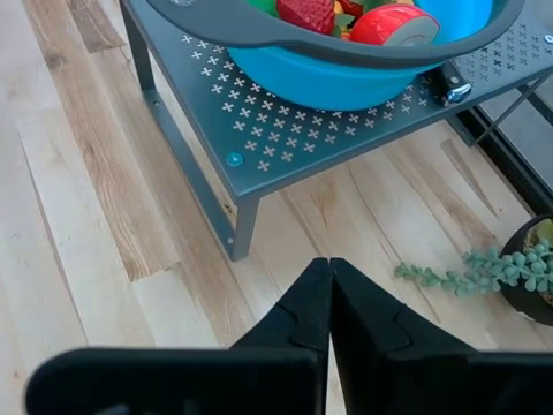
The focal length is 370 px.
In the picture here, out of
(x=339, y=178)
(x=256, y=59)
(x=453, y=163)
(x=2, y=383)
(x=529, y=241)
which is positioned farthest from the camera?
(x=453, y=163)

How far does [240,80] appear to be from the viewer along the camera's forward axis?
0.25m

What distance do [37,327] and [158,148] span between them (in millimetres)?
186

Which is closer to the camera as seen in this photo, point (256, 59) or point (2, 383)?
point (256, 59)

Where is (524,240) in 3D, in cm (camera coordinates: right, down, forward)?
(21.9, 2.9, 31.7)

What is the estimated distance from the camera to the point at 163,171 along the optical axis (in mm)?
369

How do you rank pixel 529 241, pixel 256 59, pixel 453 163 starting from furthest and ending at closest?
1. pixel 453 163
2. pixel 529 241
3. pixel 256 59

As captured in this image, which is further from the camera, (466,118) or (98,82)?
(466,118)

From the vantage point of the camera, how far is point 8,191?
0.34 metres

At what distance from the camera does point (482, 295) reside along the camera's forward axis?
350 mm

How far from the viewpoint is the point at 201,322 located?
12.28 inches

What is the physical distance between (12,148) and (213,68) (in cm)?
23.5

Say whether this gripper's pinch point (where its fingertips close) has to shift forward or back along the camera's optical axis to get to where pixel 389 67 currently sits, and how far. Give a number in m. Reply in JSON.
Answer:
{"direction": "forward", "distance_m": 0.064}

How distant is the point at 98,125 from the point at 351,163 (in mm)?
262

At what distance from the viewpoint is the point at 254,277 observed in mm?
334

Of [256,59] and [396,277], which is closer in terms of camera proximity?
[256,59]

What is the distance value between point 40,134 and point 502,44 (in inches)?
16.79

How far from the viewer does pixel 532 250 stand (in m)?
0.30

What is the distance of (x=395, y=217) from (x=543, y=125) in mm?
1785

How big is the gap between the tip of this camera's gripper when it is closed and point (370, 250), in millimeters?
261

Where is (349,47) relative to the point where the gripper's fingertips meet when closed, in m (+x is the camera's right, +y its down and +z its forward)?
(0.015, -0.087, 0.049)

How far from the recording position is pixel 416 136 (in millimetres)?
427

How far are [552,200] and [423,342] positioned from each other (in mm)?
430

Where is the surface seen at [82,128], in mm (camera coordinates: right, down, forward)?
(-191, -78, 378)

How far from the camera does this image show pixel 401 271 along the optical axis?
34.8cm

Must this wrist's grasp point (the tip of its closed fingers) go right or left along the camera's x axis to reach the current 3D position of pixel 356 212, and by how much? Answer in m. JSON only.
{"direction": "right", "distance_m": 0.065}

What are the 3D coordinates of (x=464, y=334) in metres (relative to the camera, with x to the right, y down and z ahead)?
(0.173, 0.117, 0.332)
